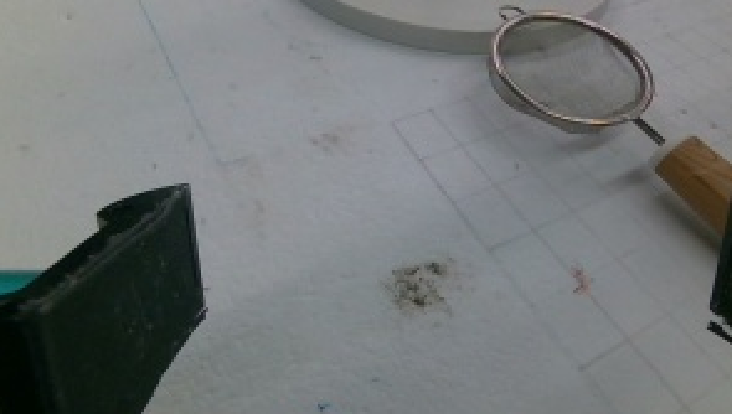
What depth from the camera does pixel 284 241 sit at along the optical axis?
18.6cm

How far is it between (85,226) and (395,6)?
17.0cm

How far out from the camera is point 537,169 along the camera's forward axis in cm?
21.2

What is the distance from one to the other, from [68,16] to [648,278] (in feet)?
0.916

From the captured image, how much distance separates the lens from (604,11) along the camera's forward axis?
288 mm

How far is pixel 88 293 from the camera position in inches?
2.52

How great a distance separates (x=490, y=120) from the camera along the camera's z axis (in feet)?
0.752

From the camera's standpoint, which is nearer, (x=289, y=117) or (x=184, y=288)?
(x=184, y=288)

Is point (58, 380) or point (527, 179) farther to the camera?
point (527, 179)

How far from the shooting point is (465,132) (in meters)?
0.224

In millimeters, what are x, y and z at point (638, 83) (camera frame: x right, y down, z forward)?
(117, -53, 220)

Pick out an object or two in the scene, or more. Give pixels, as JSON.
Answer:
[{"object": "small mesh strainer", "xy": [569, 73]}]

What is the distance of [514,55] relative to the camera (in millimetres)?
260

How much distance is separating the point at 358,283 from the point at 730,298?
11.0cm

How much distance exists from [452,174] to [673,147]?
8.2 cm

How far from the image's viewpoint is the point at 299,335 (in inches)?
6.50

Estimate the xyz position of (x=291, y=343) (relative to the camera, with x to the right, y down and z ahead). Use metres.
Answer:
(-0.022, 0.040, 0.164)

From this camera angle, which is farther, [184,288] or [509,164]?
[509,164]
